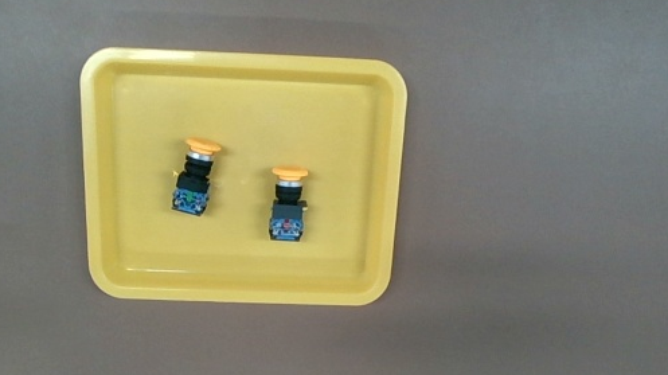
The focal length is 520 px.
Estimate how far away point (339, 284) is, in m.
0.604
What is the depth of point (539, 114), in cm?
57.1
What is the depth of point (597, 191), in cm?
59.3
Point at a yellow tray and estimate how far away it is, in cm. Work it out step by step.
Position in the image: (327, 116)
Endpoints: (85, 171), (398, 184)
Span in pixels = sqrt((398 - 85)^2 + (184 - 171)^2) = 313 px
Actual span ≈ 33.2 cm
Distance = focal length * actual span / span in pixels = 520 * 33.2 / 313 = 55.2 cm
